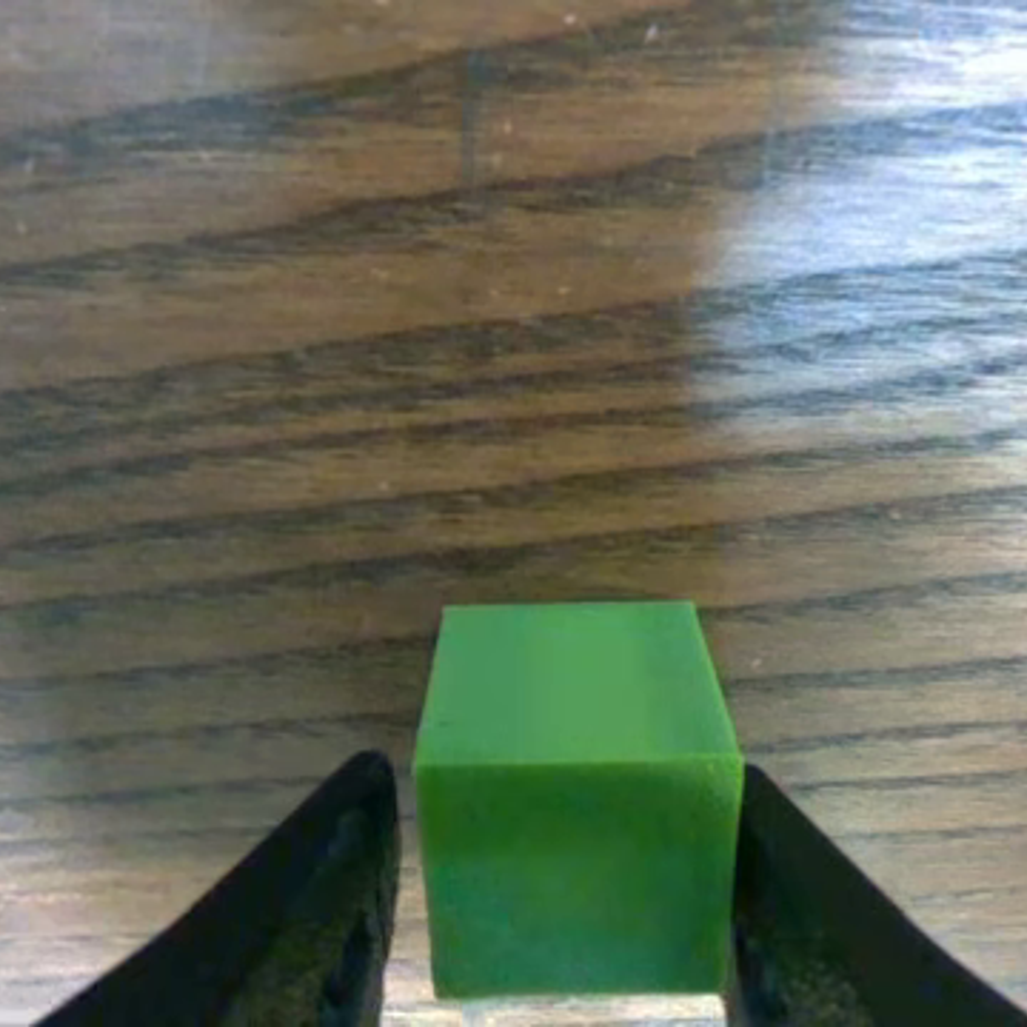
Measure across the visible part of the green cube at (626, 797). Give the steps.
Actual size ≈ 2.5 cm
Edge pixels: (421, 803), (740, 795)
Size in pixels = √((740 - 421)² + (803 - 795)²) = 319 px
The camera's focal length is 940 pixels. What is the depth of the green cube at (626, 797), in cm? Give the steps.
Depth = focal length × actual size / size in pixels = 940 × 2.5 / 319 = 7.4 cm
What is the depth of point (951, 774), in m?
0.106
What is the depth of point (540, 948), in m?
0.077
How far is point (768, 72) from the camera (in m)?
0.078
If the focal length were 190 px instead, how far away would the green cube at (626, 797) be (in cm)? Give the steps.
Depth = focal length × actual size / size in pixels = 190 × 2.5 / 319 = 1.5 cm
